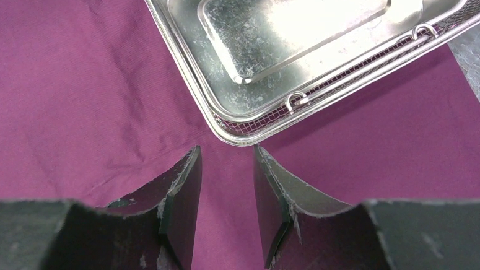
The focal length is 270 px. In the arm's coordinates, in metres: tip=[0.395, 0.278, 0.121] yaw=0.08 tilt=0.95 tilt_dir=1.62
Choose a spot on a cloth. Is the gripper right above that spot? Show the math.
Cloth: pixel (85, 121)
Spot straight below the gripper: (223, 147)
Gap right in the image ~ -0.132 m
Gap up in the image ~ 0.025 m
Image right, in the arm's axes = (cos(yaw), sin(yaw)) = (cos(0.08), sin(0.08)) = (0.997, 0.080)
Image up, in the arm's axes = (-sin(yaw), cos(yaw)) = (-0.080, 0.997)
Move = gap right * image right + gap up * image up = -0.132 * (0.997, 0.080) + 0.025 * (-0.080, 0.997) = (-0.134, 0.014) m
Goal = tip + move = (0.395, 0.278) + (-0.134, 0.014) = (0.261, 0.292) m
Distance to move = sqrt((-0.134)**2 + 0.014**2) = 0.135 m
Lined up (within 0.02 m)? 0.135 >= 0.02, so no
